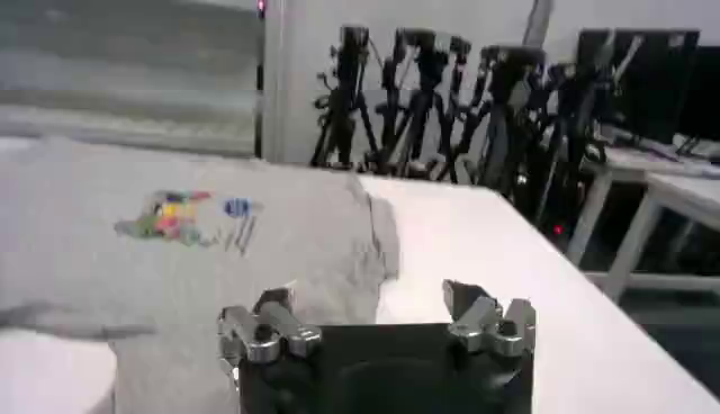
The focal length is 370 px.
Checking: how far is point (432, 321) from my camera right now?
Around 0.347 m.

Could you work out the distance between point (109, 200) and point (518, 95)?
About 1.249 m.

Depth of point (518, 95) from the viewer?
Roughly 1.289 m from the viewpoint.

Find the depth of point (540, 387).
It's 0.290 m away.

